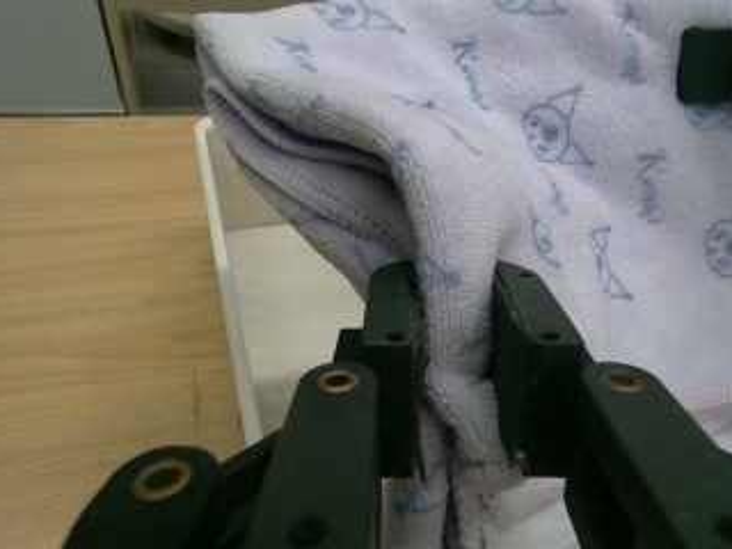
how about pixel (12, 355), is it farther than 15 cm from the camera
Yes.
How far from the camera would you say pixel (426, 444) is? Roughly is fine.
9 cm.
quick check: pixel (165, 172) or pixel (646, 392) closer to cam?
Pixel (646, 392).
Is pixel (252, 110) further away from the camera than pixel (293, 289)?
No.
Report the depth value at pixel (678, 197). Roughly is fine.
17 cm.
